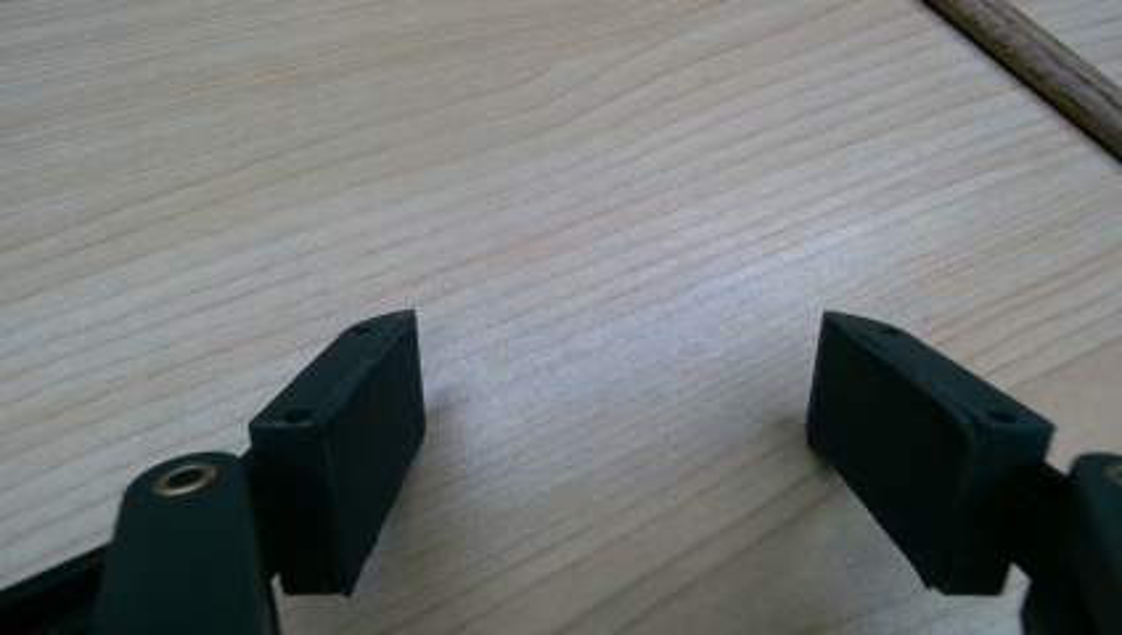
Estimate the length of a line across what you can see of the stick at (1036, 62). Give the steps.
True size ~ 1.5 cm
Endpoints: (1021, 81), (1055, 40)
Apparent size = sqrt((1055 - 1021)**2 + (81 - 40)**2) = 53 px
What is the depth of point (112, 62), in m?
0.155
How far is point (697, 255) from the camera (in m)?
0.124
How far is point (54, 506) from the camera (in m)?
0.098
